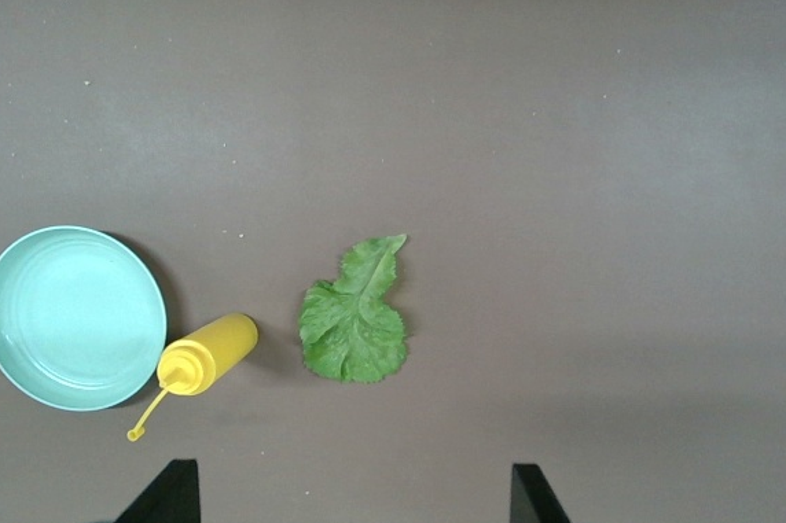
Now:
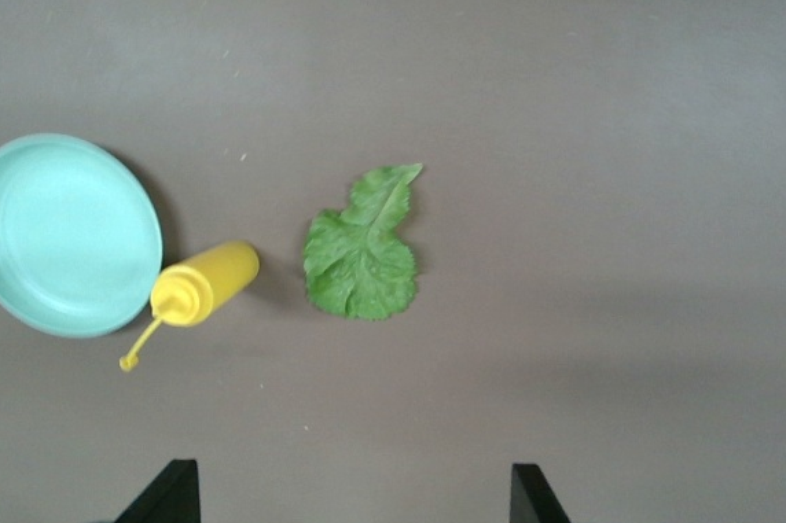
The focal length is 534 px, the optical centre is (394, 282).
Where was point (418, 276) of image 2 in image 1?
[408, 338]
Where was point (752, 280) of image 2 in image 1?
[722, 326]
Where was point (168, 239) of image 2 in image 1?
[172, 315]
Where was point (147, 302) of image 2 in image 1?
[153, 375]
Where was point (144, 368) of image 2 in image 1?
[151, 438]
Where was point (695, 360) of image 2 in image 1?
[679, 405]
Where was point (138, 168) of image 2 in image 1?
[143, 251]
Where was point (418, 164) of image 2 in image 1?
[402, 234]
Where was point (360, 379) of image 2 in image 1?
[358, 441]
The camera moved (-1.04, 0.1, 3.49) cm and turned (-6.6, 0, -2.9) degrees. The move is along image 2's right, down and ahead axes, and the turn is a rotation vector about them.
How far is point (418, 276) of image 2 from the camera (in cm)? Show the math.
In image 1: (408, 338)
Lens distortion: small
With the camera's turn undone = (408, 338) rotated by (6.6, 0, 2.9) degrees = (407, 277)
Shift in x = 407 - 418 = -11 px
Pixels from centre = 407 - 394 = 13 px
Depth = (focal length × move right - pixels from centre × move ahead) / shift = (534 × (-1.04) - 13 × 3.49) / (-11) = (-555.36 - 45.37) / (-11) = -600.73 / (-11) = 54.6 cm
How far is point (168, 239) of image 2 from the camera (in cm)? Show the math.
In image 1: (172, 315)
Lens distortion: small
With the camera's turn undone = (172, 315) rotated by (6.6, 0, 2.9) degrees = (172, 242)
Shift in x = 172 - 168 = 4 px, too small to triangulate
Estimated depth ≈ 54.1 cm
